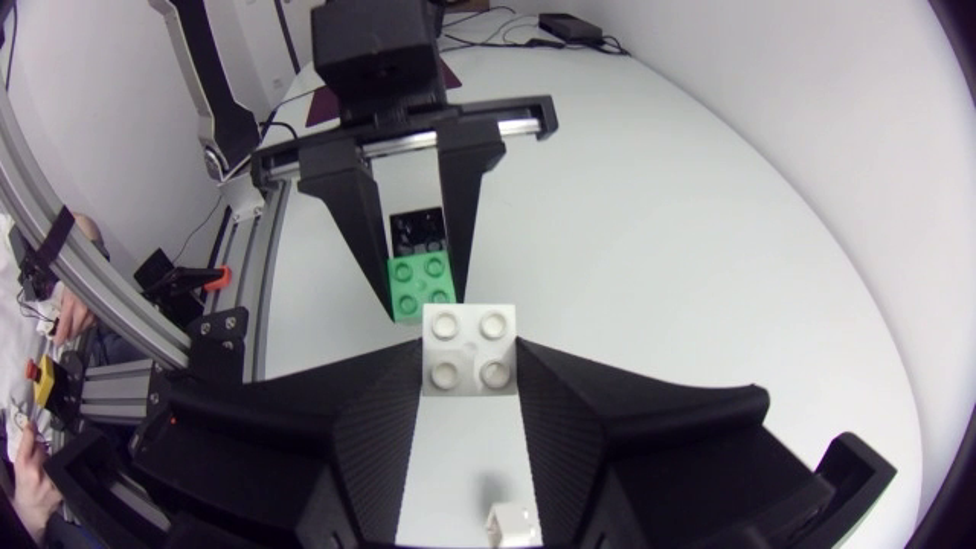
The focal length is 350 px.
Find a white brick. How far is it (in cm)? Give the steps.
Location: (470, 346)
Opposite edges: (469, 304), (469, 395)
Size in pixels = 395 − 304 = 91 px
True size ≈ 3.1 cm
Distance = focal length × true size ÷ size in pixels = 350 × 3.1 ÷ 91 = 11.9 cm
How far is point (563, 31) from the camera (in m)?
0.86
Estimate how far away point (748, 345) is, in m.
0.28
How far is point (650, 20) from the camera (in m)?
0.67
